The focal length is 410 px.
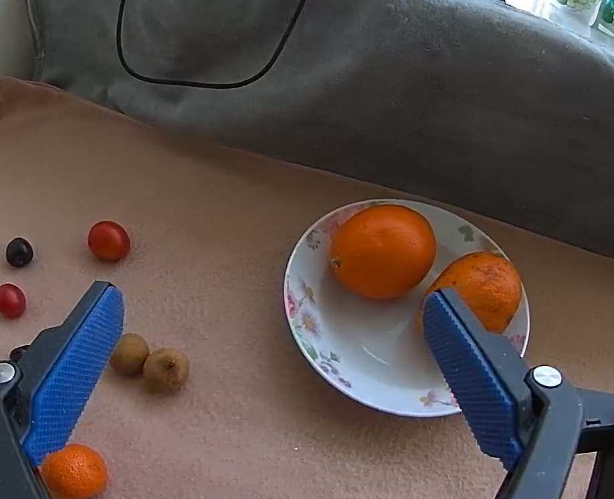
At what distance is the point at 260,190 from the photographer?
1.166 feet

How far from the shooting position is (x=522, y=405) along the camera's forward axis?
7.1cm

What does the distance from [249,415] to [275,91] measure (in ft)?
0.777

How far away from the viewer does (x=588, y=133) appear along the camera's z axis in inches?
10.04

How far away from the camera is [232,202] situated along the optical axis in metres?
0.345

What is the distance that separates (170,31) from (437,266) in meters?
0.295

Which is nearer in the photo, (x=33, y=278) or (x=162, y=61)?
(x=33, y=278)

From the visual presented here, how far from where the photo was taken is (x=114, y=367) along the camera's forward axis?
0.231m

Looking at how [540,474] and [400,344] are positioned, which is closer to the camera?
[540,474]

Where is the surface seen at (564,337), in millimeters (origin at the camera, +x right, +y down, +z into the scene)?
(211, 81, 287)

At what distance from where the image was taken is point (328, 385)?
10.02 inches

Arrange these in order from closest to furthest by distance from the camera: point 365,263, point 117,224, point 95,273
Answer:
point 365,263 < point 95,273 < point 117,224

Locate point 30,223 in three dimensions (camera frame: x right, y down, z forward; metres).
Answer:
(-0.238, -0.014, 0.299)

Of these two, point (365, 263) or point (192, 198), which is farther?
point (192, 198)

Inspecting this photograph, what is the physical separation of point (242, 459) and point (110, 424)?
0.081 meters

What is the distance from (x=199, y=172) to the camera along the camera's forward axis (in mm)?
363

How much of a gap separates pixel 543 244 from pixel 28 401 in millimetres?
389

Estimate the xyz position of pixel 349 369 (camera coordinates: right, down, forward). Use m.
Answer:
(0.026, 0.074, 0.244)

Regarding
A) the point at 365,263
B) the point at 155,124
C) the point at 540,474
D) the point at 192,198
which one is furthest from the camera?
the point at 155,124

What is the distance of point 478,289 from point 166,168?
28.4cm

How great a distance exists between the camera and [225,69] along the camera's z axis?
316 mm

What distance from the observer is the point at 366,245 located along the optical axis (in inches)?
10.25

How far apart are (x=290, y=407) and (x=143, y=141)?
0.956 feet
